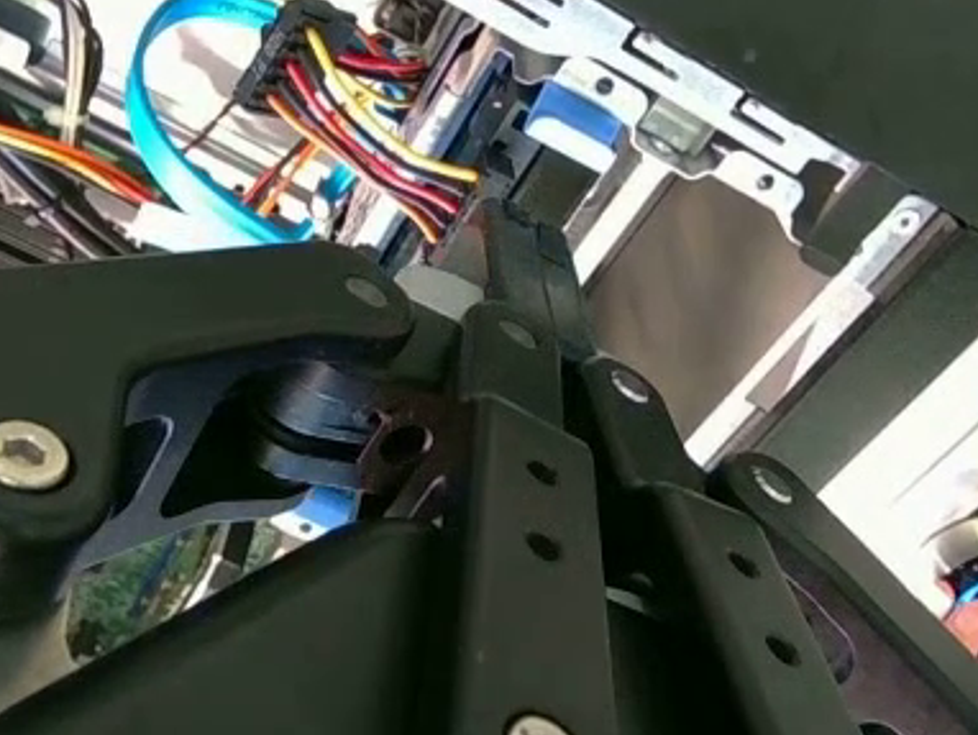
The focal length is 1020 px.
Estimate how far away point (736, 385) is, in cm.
20.4
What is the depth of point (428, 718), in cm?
6.8
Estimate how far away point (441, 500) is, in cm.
9.8
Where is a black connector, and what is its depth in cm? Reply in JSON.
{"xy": [303, 14], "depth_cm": 18.6}
